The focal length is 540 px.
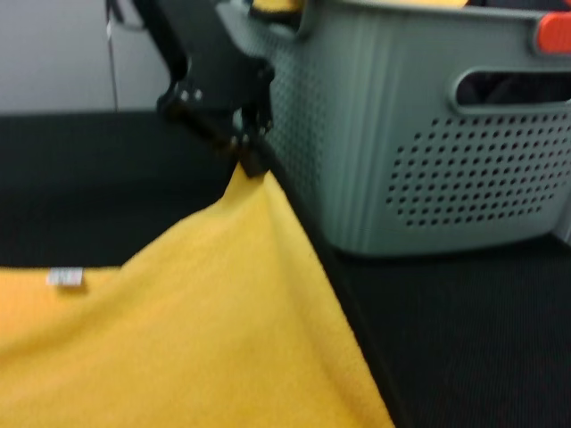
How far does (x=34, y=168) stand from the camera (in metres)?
0.534

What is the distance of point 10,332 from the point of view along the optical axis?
322 millimetres

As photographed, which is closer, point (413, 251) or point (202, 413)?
point (202, 413)

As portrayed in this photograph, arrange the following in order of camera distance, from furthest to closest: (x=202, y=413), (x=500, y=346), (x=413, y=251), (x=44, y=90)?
(x=44, y=90) > (x=413, y=251) > (x=500, y=346) > (x=202, y=413)

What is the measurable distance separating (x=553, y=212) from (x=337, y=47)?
0.237 m

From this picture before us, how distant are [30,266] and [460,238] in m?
0.329

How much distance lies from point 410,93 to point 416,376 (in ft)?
0.588

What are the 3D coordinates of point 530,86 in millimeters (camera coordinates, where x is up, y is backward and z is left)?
(89, -377, -165)

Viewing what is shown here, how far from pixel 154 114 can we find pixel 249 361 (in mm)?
474

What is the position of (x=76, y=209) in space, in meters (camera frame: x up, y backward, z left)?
(0.005, -0.475, 0.188)

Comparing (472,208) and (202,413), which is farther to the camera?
(472,208)

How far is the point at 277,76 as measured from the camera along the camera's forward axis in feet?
1.525

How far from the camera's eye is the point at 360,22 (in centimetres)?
34.5

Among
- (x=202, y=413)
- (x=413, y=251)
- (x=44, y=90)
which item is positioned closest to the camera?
(x=202, y=413)

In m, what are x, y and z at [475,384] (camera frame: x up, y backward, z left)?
(-0.099, -0.320, -0.108)

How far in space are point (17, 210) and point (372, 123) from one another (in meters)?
0.308

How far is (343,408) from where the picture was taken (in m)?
0.288

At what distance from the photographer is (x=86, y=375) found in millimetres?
303

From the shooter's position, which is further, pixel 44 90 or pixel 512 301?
pixel 44 90

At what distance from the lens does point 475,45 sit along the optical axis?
347 millimetres

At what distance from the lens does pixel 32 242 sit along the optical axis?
0.421 m

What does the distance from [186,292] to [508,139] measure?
25.5cm

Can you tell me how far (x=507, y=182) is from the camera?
422 mm
